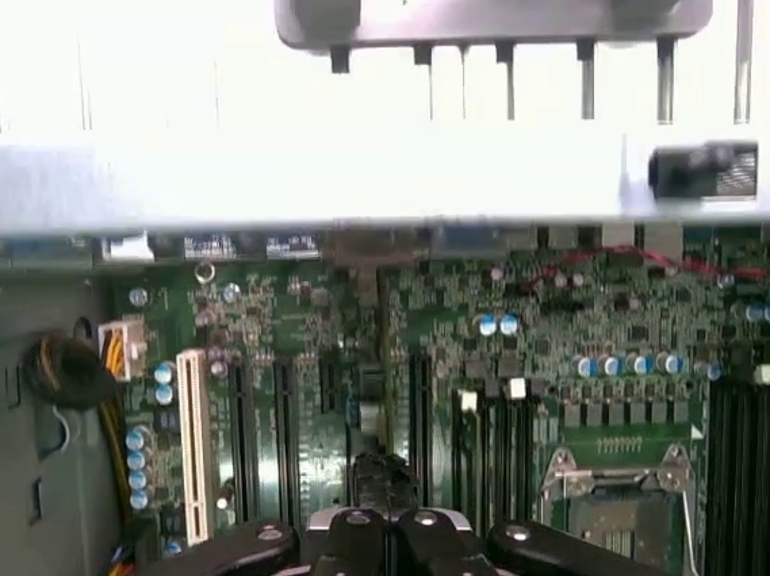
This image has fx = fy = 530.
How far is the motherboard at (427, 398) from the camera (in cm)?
24.8
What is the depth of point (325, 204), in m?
0.090
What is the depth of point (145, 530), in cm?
23.5
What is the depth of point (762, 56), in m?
0.258
